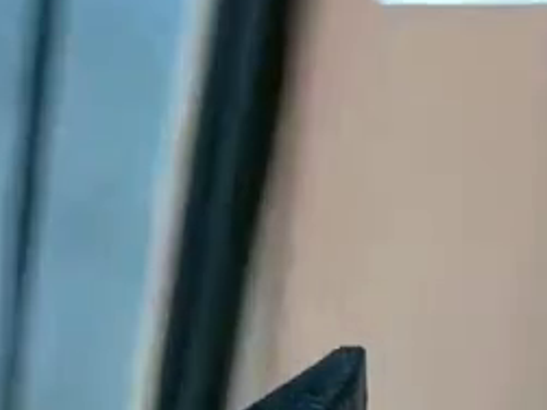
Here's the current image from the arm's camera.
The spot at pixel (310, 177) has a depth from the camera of 24.9 centimetres.
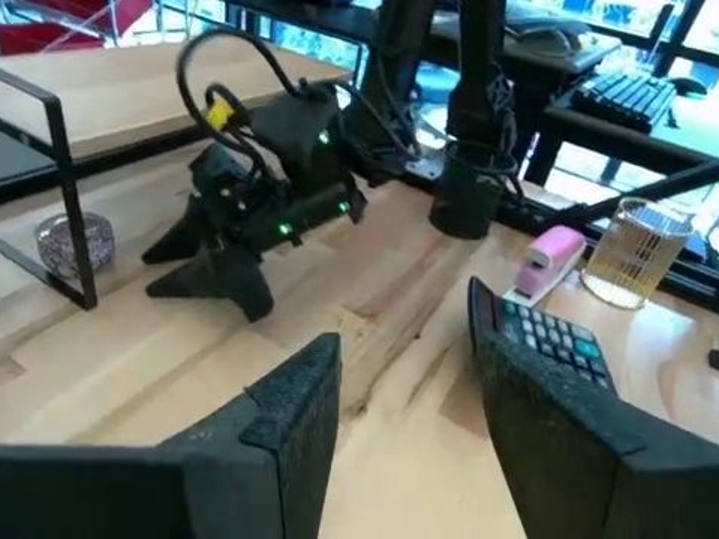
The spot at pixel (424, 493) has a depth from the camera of 34.0 centimetres.
